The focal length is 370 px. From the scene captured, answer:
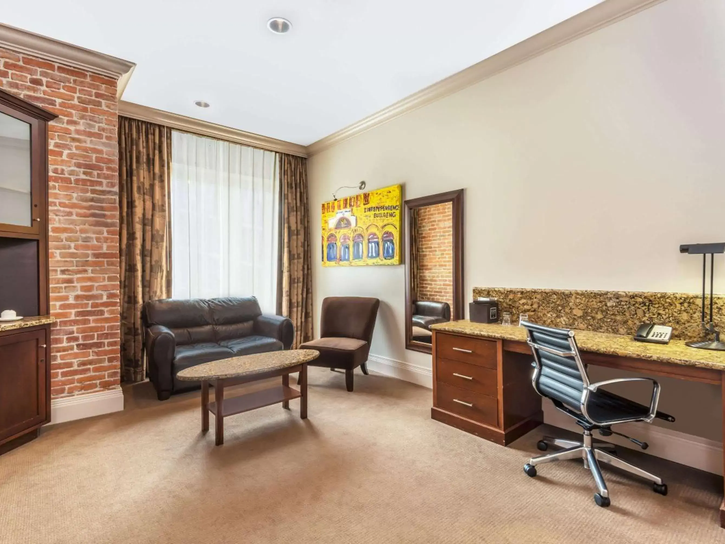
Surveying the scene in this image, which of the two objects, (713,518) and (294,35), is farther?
(294,35)

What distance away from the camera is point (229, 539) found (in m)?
1.66

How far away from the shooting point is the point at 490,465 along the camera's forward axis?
7.67 feet

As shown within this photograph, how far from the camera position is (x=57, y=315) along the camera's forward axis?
9.47 ft

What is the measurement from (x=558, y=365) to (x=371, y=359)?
8.62 ft

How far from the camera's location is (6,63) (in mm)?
2715

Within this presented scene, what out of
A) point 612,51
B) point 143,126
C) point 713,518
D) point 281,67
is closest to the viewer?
point 713,518

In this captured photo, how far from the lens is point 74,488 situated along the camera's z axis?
6.58 ft

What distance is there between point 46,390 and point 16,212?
136cm

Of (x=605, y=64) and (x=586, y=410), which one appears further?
(x=605, y=64)

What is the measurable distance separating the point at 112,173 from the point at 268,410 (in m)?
2.54

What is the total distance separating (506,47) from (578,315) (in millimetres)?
2213

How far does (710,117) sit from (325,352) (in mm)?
3369

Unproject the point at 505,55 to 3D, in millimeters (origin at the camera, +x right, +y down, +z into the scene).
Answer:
(1191, -1813, 3119)

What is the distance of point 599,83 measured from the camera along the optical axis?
8.85 ft

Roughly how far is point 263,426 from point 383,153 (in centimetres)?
315

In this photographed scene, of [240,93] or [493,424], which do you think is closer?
[493,424]

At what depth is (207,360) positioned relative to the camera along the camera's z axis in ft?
11.5

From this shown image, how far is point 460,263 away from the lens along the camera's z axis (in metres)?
3.56

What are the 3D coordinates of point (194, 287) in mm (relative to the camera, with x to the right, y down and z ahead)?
(-2056, 192, 4372)

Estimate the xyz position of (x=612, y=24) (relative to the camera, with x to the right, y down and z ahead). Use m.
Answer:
(1.72, -1.71, 2.61)

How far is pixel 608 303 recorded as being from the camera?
264 cm

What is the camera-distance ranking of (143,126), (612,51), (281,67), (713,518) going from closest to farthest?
(713,518) < (612,51) < (281,67) < (143,126)
